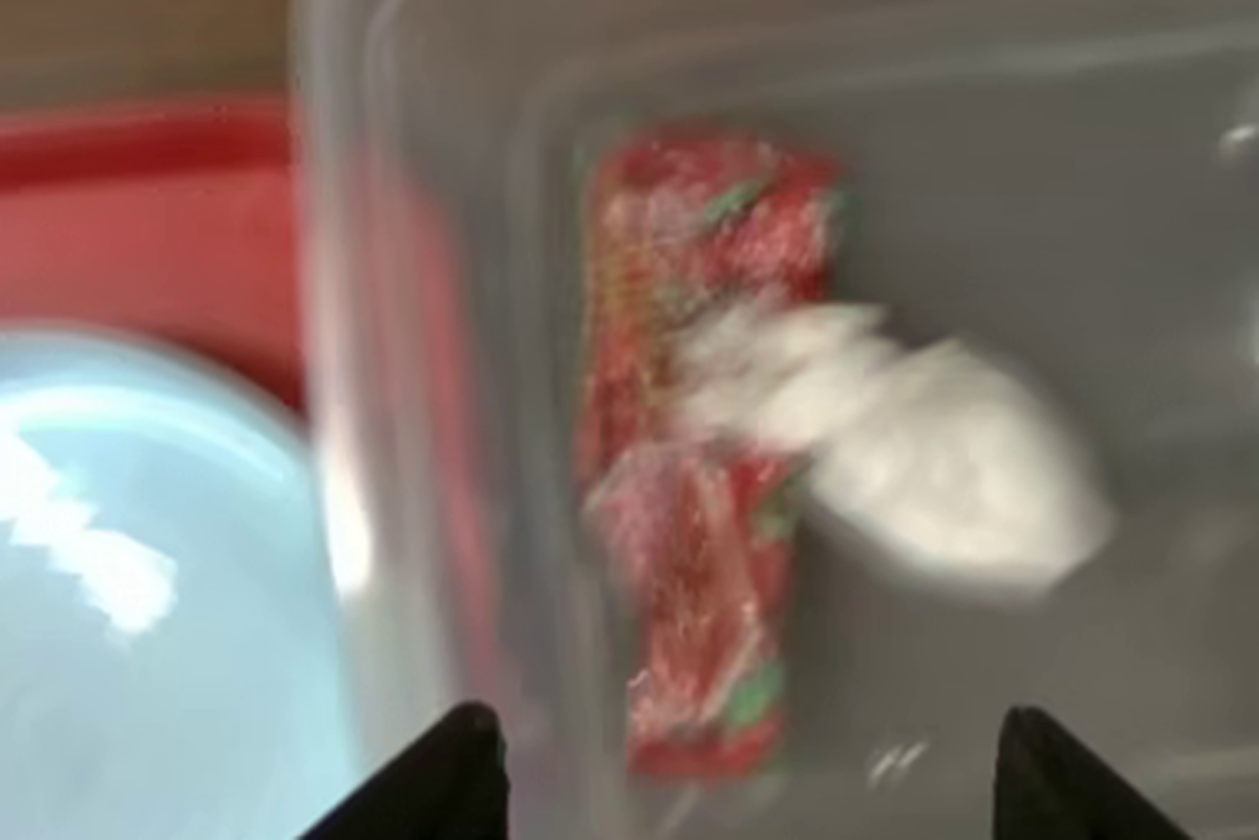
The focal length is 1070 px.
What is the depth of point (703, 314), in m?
0.228
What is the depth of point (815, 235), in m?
0.229
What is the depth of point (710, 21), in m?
0.225
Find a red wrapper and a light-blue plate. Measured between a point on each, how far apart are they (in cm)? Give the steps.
Red wrapper: pixel (710, 222), depth ≈ 22.9 cm
Light-blue plate: pixel (28, 729), depth ≈ 23.8 cm
Offset in the image plane ≈ 19.1 cm
Depth offset = 23.8 - 22.9 = 0.9 cm
Distance = √(offset in the image plane² + depth offset²) = √(19.1² + 0.9²) = 19.1 cm
